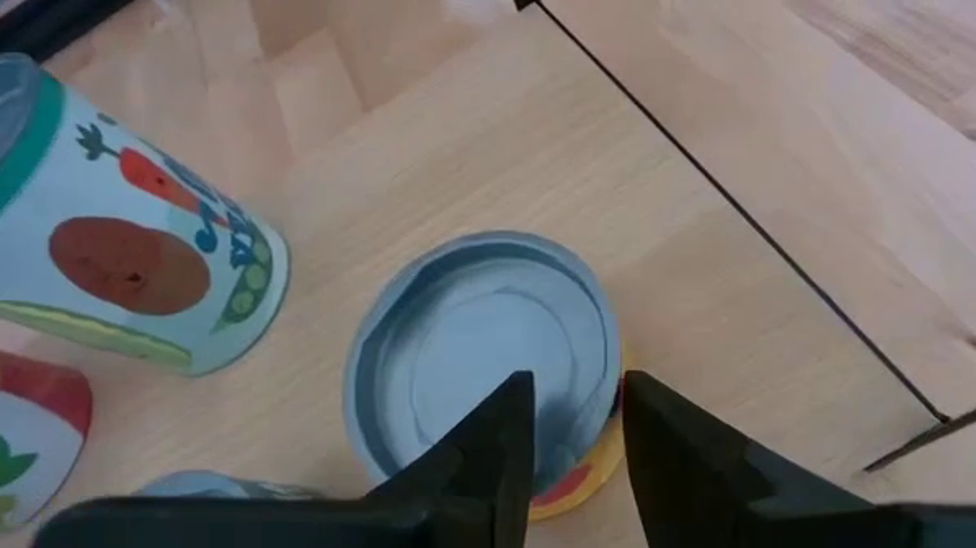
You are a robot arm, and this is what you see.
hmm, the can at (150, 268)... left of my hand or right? left
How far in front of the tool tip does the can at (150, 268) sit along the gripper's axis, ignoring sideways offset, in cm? 4.4 cm
